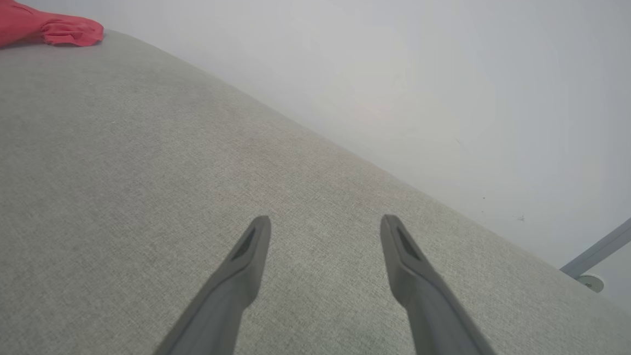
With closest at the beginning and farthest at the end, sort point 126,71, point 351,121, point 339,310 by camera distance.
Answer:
point 339,310 < point 126,71 < point 351,121

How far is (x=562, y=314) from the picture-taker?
246 millimetres

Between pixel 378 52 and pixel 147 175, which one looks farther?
pixel 378 52

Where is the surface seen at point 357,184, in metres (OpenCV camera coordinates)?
(0.049, 0.009, 0.314)

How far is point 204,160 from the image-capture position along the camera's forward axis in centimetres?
28.0

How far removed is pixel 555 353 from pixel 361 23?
0.45m

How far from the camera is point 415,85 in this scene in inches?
16.44

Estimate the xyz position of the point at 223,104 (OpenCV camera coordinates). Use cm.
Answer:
(-13.0, -10.2, 38.3)

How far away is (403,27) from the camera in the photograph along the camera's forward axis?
1.273 feet

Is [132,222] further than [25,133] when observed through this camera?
No

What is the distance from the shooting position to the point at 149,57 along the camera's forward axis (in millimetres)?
458

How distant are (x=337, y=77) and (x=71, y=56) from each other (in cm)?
41.5

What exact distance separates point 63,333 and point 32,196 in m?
0.12

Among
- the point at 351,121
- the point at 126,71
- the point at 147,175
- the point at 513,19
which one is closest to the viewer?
the point at 147,175

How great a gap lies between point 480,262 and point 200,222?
26.8 cm

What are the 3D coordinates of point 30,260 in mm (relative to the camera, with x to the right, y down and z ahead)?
(-188, 55, 173)

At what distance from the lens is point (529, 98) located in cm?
34.8

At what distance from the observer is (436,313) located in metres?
0.07

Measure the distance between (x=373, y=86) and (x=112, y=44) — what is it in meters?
0.46

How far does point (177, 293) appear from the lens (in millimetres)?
178

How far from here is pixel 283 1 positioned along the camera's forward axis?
46.4 cm

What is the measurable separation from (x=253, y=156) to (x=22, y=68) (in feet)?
1.14

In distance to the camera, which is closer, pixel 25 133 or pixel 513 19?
pixel 25 133
